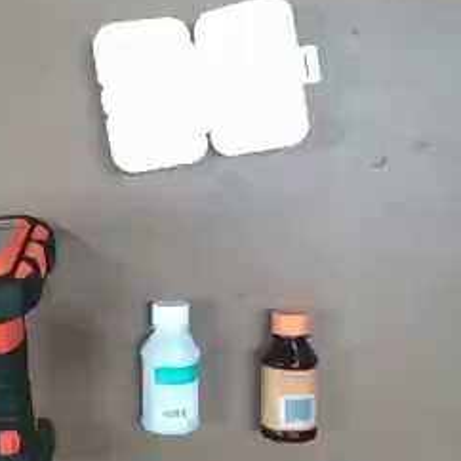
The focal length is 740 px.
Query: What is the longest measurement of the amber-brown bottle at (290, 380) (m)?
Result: 0.099 m.
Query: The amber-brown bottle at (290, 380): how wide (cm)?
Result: 4.5 cm.
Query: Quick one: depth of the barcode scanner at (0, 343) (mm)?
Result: 505 mm.
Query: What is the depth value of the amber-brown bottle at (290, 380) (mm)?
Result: 556 mm.
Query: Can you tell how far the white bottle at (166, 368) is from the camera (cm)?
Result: 55.8 cm.
